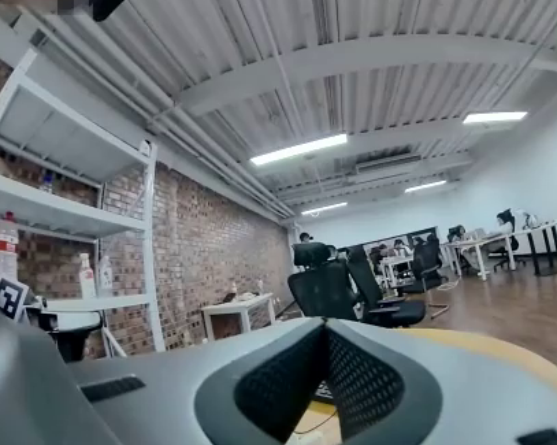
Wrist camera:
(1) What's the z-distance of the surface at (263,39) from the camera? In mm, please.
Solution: 1502
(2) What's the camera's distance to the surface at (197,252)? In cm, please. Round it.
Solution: 255
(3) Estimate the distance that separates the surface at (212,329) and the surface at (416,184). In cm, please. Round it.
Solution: 477
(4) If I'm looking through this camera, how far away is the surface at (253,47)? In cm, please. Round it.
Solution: 158
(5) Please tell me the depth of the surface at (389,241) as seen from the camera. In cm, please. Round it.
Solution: 413
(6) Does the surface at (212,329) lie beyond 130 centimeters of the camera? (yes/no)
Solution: yes
